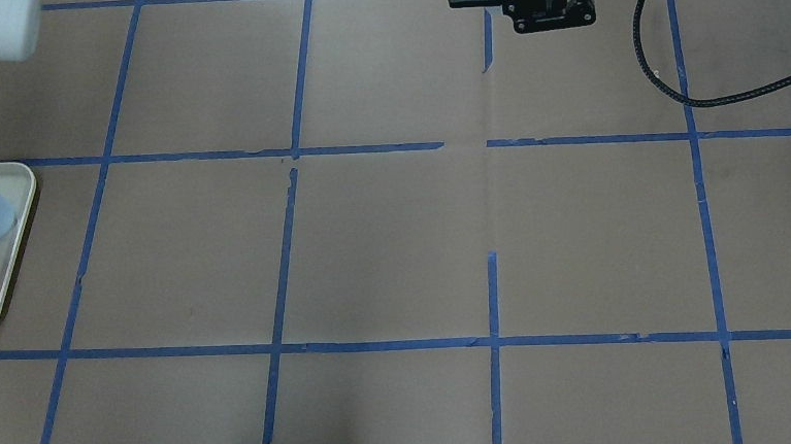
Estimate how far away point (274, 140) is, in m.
0.90
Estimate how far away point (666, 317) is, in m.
0.79
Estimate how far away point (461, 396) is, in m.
0.77
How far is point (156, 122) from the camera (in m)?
0.92
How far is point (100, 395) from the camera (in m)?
0.78
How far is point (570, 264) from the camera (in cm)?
81.8
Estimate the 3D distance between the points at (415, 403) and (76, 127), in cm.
56.2
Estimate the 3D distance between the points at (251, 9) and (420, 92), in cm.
27.7
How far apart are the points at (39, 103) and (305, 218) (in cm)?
40.3
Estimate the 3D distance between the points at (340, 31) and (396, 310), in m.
0.39
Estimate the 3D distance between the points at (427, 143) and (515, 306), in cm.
22.9
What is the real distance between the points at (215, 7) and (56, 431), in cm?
55.3
